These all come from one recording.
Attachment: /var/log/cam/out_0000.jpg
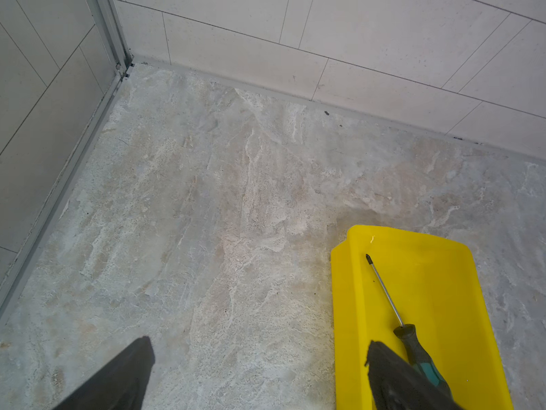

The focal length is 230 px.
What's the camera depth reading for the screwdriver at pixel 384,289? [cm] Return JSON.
{"estimate_cm": 34.1}
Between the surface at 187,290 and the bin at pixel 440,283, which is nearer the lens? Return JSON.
{"estimate": "surface at 187,290"}
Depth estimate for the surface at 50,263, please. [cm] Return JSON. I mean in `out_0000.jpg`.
{"estimate_cm": 26.6}
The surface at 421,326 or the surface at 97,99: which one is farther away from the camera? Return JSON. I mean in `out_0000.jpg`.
{"estimate": "surface at 97,99"}
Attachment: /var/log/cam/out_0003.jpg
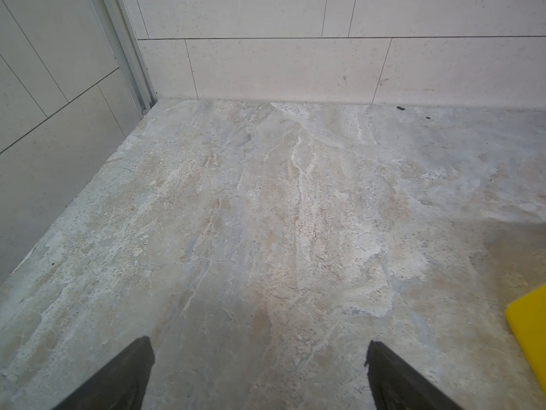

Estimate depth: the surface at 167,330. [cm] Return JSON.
{"estimate_cm": 15.5}
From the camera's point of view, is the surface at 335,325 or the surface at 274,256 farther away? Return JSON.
{"estimate": "surface at 274,256"}
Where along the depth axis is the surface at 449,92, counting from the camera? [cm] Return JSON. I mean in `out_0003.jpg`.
{"estimate_cm": 36.8}
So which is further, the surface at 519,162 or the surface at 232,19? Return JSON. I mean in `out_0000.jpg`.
{"estimate": "surface at 519,162"}
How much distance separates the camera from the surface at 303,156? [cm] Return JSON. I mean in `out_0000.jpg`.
{"estimate_cm": 41.9}
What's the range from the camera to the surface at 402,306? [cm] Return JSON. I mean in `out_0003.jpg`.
{"estimate_cm": 16.6}
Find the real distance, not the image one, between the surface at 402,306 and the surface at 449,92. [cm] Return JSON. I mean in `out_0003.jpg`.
{"estimate_cm": 35.2}
